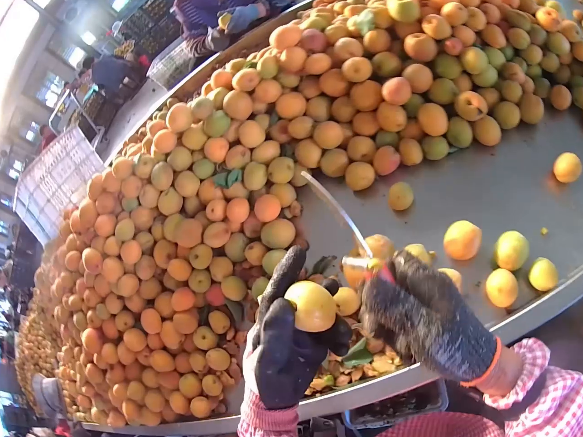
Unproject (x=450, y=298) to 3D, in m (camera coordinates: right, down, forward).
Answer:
(0.104, 0.053, 0.158)

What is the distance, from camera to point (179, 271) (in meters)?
0.456

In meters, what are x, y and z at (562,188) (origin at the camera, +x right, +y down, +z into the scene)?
(0.409, -0.064, 0.274)

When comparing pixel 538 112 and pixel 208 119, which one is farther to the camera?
pixel 208 119

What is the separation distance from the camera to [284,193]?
479 millimetres

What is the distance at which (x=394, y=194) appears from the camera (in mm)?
381

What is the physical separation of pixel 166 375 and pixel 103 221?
31.7cm

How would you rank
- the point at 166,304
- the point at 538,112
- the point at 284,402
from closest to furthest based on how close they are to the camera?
1. the point at 284,402
2. the point at 538,112
3. the point at 166,304

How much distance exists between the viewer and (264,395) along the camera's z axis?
0.214 m

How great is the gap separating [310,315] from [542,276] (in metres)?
0.291

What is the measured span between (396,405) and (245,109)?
0.725 meters

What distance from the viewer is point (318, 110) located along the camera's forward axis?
461mm

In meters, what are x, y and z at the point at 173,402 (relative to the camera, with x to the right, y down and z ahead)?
(-0.244, 0.331, 0.410)

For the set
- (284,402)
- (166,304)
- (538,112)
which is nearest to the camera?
(284,402)

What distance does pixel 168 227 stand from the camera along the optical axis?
0.481 m

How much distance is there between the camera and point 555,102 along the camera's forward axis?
0.954 ft

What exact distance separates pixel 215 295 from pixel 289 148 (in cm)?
28.8

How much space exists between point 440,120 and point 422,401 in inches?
24.23

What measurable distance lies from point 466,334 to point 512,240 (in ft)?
0.669

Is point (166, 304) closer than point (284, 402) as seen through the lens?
No

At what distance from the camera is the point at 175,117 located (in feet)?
1.436

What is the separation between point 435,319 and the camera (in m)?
0.150
